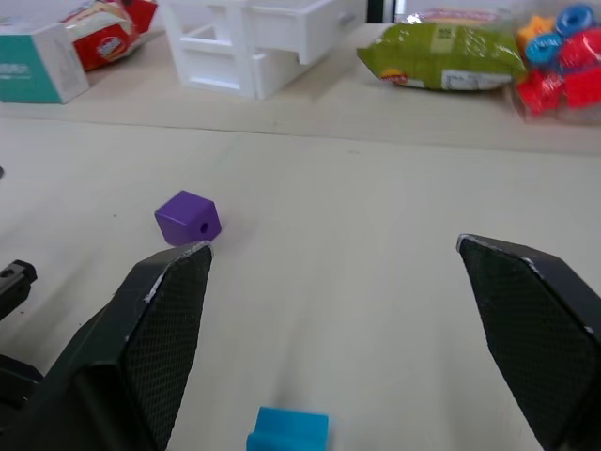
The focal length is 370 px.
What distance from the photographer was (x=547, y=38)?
32.6cm

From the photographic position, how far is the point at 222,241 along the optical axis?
247 millimetres

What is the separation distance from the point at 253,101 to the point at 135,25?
280 mm

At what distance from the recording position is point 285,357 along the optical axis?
0.17 m

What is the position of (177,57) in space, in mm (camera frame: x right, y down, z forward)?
(-151, -201, 444)

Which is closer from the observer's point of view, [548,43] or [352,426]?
[352,426]

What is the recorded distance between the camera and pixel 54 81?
43.2 cm

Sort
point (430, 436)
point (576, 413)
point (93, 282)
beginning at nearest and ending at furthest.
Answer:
point (576, 413) → point (430, 436) → point (93, 282)

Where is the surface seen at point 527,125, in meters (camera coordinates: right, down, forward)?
(0.212, -0.091, 0.341)

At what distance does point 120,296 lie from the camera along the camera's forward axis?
65 millimetres

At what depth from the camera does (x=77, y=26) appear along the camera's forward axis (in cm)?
46.7

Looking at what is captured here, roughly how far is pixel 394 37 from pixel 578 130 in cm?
19.4

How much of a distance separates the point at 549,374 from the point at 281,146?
29.8 cm

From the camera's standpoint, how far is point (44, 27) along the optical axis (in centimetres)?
41.6

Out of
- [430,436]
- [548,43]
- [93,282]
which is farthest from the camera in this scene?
[548,43]

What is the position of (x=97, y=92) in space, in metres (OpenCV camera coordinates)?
(-0.266, -0.170, 0.476)

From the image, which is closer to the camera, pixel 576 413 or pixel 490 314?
pixel 576 413

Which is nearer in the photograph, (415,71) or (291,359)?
(291,359)

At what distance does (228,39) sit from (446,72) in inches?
9.28

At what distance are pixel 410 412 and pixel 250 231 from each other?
0.488 feet

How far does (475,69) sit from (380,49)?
0.10 meters

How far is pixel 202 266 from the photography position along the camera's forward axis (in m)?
0.10

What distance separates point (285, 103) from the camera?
0.41 metres
